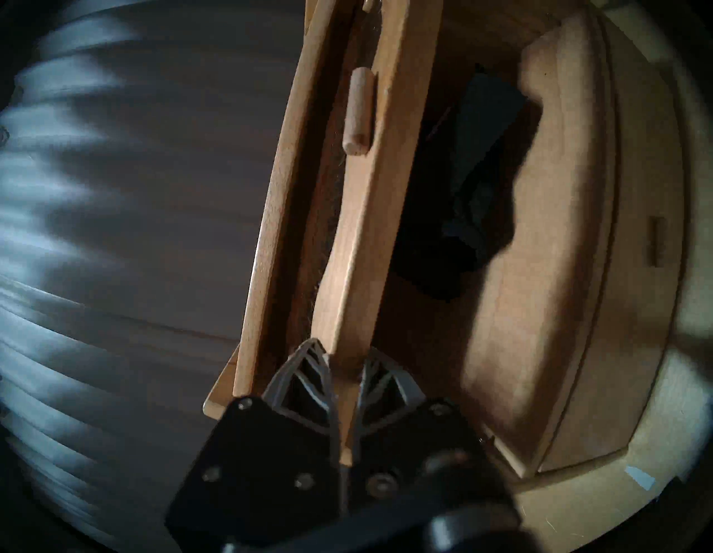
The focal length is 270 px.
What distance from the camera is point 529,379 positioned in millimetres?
186

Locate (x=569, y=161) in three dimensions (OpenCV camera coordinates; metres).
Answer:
(0.166, -0.087, 0.181)

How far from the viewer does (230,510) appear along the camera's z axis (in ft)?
0.155

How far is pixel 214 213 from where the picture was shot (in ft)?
3.005

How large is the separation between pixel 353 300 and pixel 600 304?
165 millimetres

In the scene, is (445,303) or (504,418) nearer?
(504,418)

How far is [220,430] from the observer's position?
0.227 feet

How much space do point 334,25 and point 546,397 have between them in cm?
32.2

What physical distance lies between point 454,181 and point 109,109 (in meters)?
1.300

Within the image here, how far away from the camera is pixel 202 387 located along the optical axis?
0.963 meters

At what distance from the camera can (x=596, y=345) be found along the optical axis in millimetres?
154

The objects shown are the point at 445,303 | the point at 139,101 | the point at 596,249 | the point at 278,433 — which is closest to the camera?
the point at 278,433

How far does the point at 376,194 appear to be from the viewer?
118mm

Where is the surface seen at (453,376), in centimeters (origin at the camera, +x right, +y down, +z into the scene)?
(10.7, 10.7, 27.7)

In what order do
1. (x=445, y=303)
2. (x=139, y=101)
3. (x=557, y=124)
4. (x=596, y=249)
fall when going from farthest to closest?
1. (x=139, y=101)
2. (x=445, y=303)
3. (x=557, y=124)
4. (x=596, y=249)

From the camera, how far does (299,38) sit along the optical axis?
870 mm

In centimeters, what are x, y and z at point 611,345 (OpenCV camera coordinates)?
(17.8, 4.8, 15.5)

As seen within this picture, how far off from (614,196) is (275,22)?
1225 mm

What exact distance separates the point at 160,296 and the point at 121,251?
22.5 cm

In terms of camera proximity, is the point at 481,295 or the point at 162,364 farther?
the point at 162,364

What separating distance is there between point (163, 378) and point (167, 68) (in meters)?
1.170

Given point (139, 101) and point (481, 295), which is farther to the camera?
point (139, 101)

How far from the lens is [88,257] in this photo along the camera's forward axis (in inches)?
34.39
